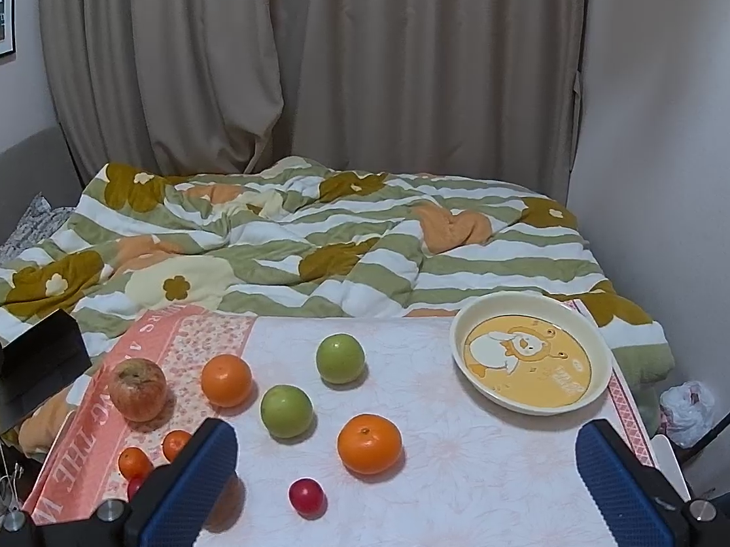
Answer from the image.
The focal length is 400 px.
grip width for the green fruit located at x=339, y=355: 2.1 inches
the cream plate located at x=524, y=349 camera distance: 19.2 inches
